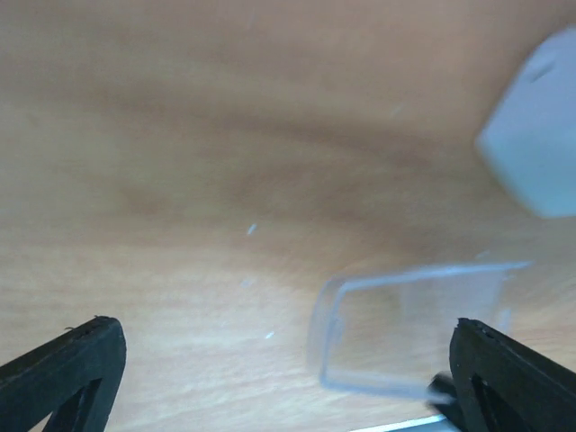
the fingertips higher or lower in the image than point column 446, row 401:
higher
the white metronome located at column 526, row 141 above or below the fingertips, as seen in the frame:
above
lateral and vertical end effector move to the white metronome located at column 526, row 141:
14.0 centimeters to the right and 2.0 centimeters up
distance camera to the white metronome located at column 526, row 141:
20.6 centimeters
